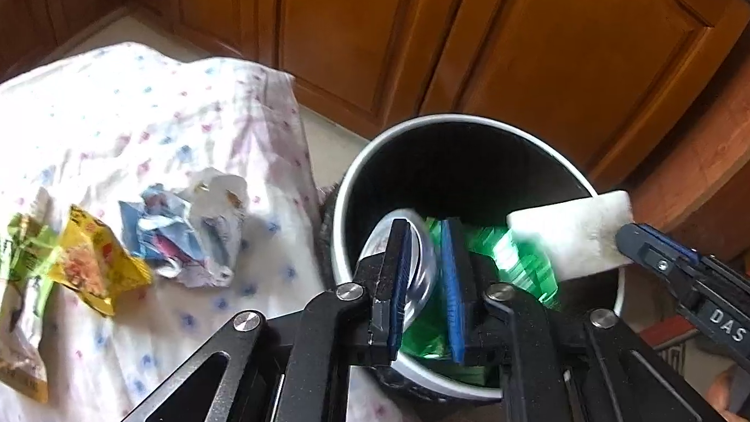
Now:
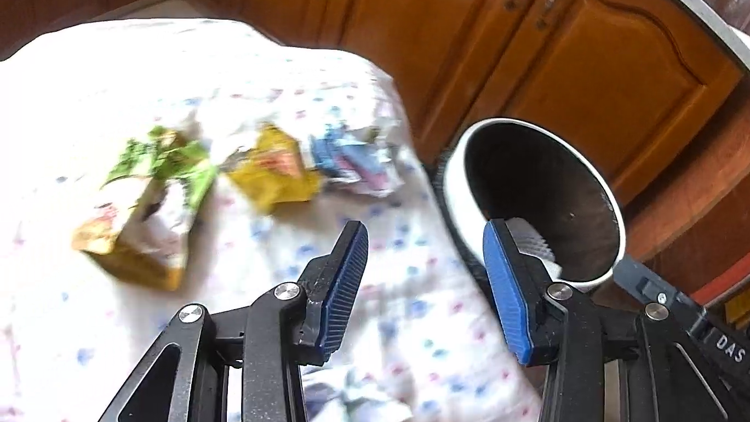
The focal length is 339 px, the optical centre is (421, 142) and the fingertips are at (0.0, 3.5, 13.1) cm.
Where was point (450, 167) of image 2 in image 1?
[338, 203]
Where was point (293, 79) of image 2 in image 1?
[146, 116]
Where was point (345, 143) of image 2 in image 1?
[155, 226]
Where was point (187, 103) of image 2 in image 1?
[42, 176]
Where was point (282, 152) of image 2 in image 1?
[84, 250]
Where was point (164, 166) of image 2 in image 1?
[18, 266]
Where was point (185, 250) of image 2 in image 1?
[43, 363]
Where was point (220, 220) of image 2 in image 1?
[70, 323]
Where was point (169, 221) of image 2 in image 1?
[27, 331]
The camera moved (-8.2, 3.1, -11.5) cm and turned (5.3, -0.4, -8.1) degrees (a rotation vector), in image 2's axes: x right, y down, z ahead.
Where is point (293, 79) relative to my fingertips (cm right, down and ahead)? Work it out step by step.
Same point in image 1: (146, 116)
Lens distortion: too large to triangulate
Depth by eye ~ 31.6 cm
Right of the camera ~ -12.7 cm
Down from the camera ~ -6.3 cm
Offset = (right, down, depth) - fingertips = (-12.7, -6.3, 31.6) - (0.0, 3.5, 13.1) = (-12.7, -9.8, 18.5) cm
Would closing now pinch that exact spot? no
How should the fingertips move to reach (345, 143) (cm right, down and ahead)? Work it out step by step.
Same point in image 1: (155, 226)
Lens distortion: too large to triangulate
Depth by eye ~ 23.6 cm
Right of the camera = (x - centre x) * depth / focal length = (345 - 421) * 23.6 / 339 = -5.3 cm
Down from the camera = (y - centre y) * depth / focal length = (143 - 142) * 23.6 / 339 = 0.1 cm
Offset = (right, down, depth) - fingertips = (-5.3, 0.1, 23.6) - (0.0, 3.5, 13.1) = (-5.3, -3.4, 10.5) cm
Would closing now pinch that exact spot? no
